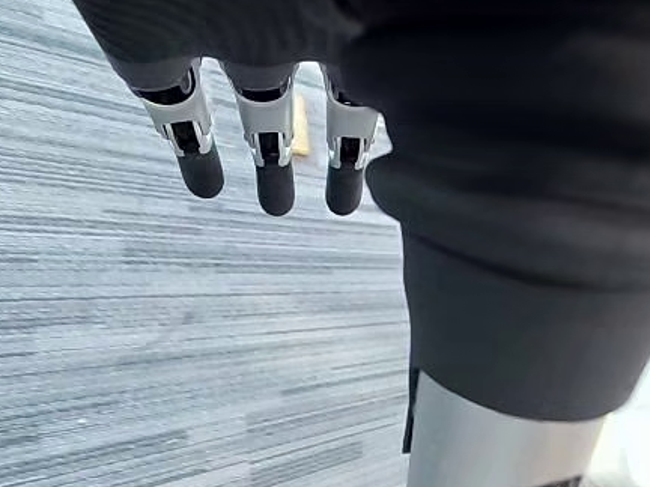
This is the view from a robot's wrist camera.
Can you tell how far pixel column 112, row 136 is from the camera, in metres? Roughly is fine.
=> 0.58m
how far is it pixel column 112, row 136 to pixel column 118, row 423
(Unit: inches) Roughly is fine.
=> 13in
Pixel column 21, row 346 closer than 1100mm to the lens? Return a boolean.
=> true
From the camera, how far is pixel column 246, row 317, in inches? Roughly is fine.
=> 25in
